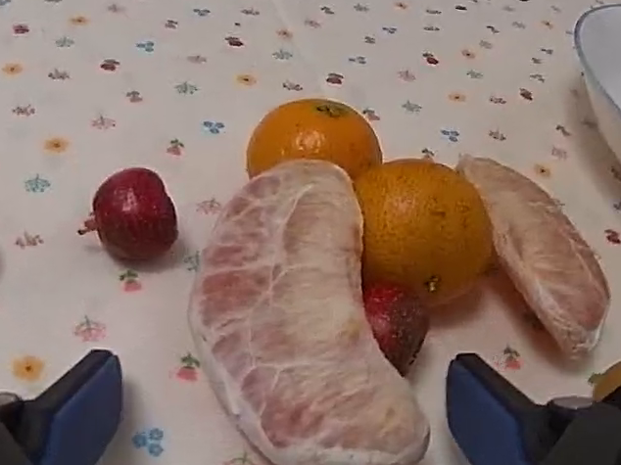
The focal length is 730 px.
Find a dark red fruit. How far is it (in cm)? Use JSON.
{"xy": [399, 325], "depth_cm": 17.0}
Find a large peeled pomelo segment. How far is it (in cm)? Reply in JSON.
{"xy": [296, 325], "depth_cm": 16.1}
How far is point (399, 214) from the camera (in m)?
0.180
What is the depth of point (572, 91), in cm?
32.9
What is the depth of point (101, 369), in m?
0.139
